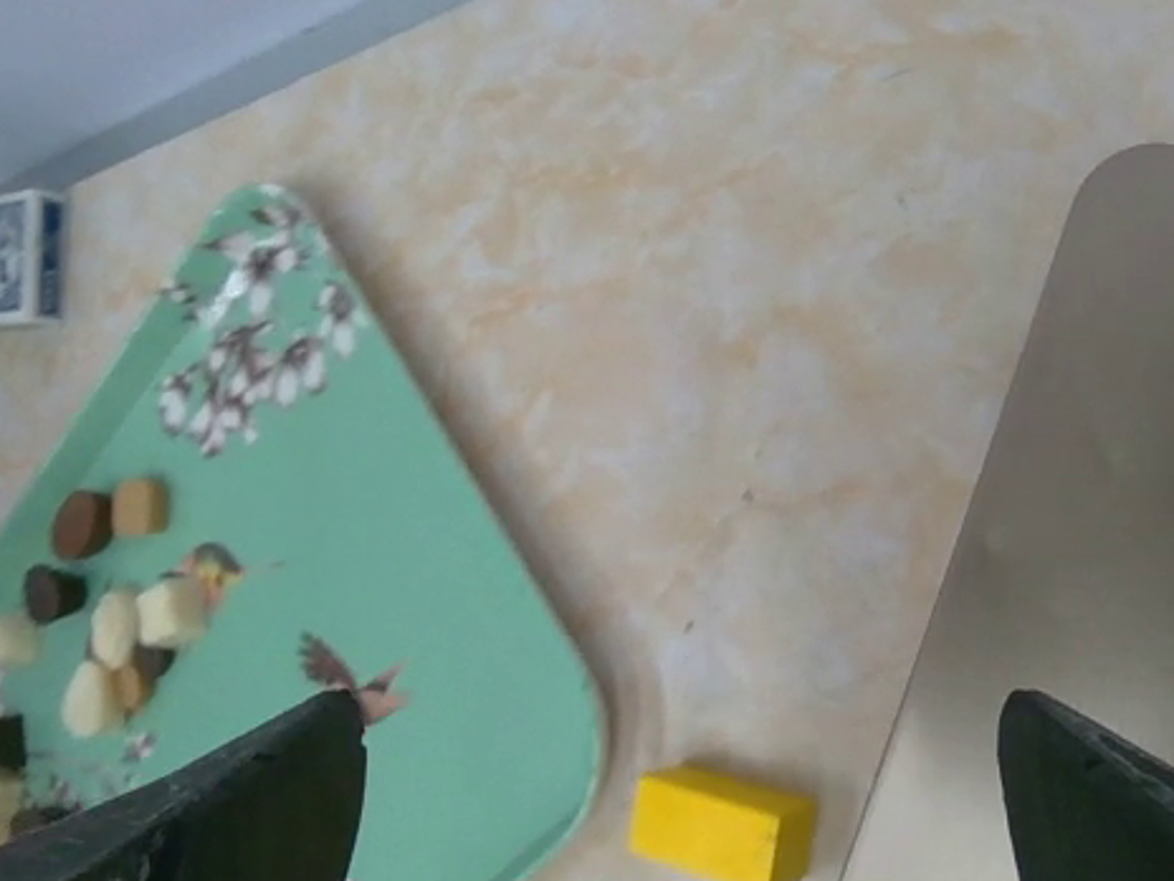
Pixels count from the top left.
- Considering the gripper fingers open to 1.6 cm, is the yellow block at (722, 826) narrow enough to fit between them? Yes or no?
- no
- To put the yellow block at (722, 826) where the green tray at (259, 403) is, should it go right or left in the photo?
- left
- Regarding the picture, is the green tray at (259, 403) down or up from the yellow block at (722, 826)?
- up
